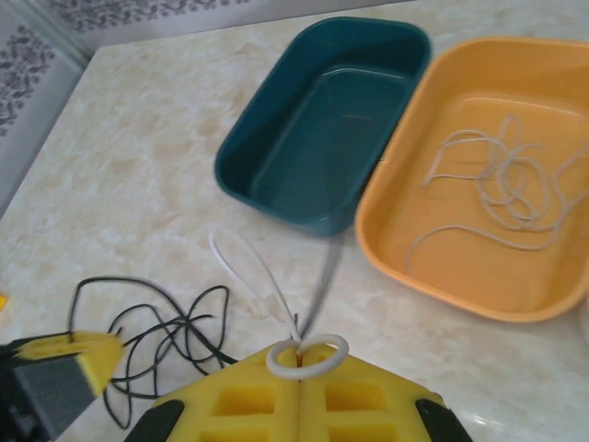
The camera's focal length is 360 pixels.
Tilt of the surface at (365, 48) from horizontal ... 81°
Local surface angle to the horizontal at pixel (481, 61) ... 80°
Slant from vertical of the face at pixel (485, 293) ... 90°
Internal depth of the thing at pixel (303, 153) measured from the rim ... 64 mm
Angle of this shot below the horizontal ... 58°
